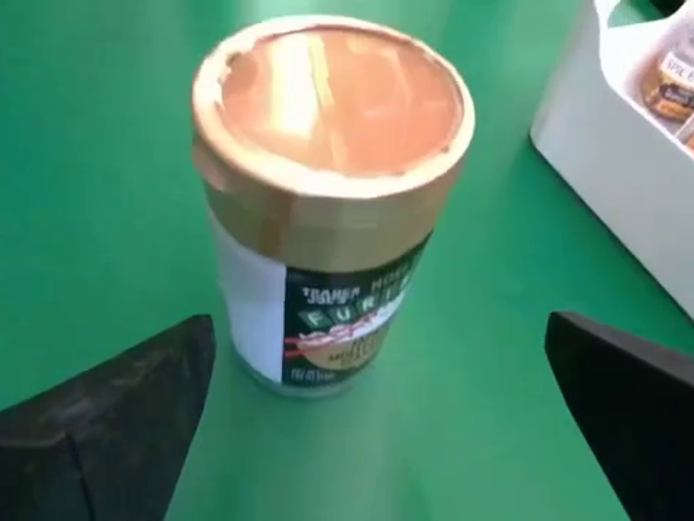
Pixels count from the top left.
Sideways and up-down adjustment to point the claw at the white tray at column 678, row 203 in centimetres?
13.3 cm to the right; 1.1 cm up.
Check whether the tan-lidded round spice jar at column 330, row 188 sits less than 8 cm away from the jaw tips. Yes or no?
Yes.
What is the remaining forward travel for the fingers to reach the white tray at column 678, row 203 in centimetres?
Around 9.3 cm.
